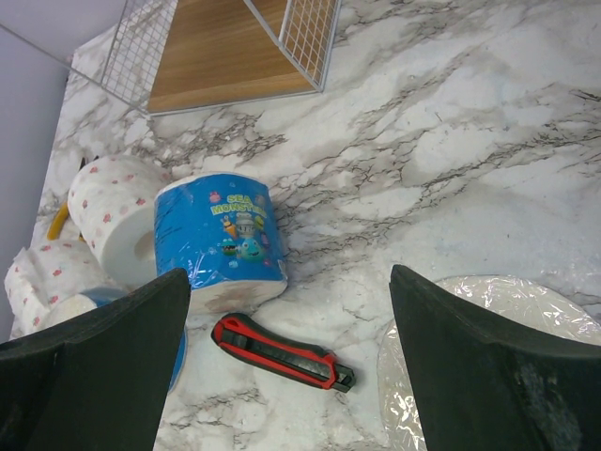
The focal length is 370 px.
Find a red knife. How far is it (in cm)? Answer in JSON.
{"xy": [307, 364], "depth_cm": 31.8}
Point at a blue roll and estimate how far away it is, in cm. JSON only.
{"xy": [216, 229], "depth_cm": 29.6}
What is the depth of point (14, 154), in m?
0.70
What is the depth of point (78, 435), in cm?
7.6
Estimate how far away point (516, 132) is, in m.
0.29
